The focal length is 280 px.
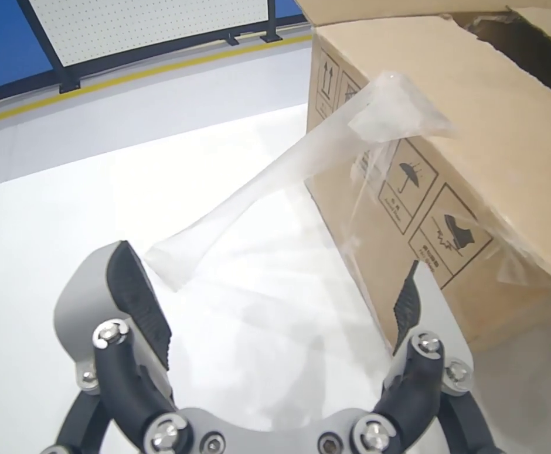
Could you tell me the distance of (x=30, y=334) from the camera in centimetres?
24.0

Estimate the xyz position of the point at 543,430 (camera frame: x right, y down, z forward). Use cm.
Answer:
(20.2, 15.3, 18.1)

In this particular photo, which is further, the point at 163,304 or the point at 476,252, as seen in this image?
the point at 163,304

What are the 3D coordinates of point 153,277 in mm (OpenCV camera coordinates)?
(-123, 50, 275)

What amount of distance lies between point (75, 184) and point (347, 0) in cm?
36.8

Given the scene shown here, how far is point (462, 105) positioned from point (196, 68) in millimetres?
2181

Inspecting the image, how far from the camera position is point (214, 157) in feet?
1.26

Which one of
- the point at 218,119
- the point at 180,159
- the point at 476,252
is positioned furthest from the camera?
the point at 218,119

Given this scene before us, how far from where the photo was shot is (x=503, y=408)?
0.635 feet

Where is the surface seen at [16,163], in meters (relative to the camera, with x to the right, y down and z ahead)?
(-1.353, -0.335, 1.404)

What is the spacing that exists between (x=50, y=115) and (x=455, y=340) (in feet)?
7.38

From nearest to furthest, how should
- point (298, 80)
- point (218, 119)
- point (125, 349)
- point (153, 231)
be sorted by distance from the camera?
point (125, 349) → point (153, 231) → point (218, 119) → point (298, 80)

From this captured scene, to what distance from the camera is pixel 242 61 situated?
6.586 feet

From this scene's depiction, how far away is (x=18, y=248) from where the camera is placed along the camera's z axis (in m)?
0.30

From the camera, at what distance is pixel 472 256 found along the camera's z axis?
123mm

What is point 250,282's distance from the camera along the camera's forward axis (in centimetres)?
26.9

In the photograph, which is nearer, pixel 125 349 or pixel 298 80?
pixel 125 349

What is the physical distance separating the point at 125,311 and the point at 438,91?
189 mm

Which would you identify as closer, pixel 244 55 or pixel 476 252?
pixel 476 252

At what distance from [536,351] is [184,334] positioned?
0.993 ft

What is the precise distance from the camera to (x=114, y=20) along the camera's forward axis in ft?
5.77

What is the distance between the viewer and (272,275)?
272 millimetres

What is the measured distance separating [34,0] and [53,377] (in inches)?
88.74
